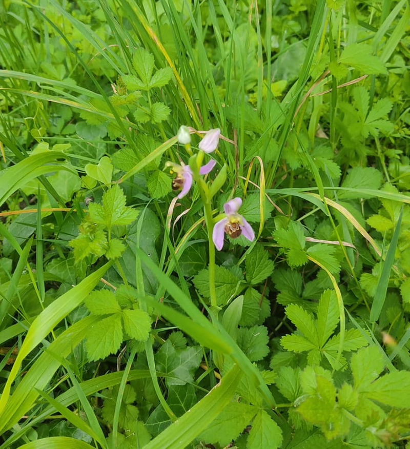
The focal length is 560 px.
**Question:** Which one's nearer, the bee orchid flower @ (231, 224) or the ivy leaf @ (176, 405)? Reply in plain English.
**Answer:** The bee orchid flower, it seems.

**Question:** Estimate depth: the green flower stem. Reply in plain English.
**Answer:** Maybe 30.6 cm.

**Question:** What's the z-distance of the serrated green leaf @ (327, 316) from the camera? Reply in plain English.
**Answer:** 32.5 cm or so.

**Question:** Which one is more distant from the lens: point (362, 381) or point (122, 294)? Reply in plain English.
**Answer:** Looks like point (122, 294).

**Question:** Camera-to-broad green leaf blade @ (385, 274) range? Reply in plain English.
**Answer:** The broad green leaf blade @ (385, 274) sits about 32.0 cm away.

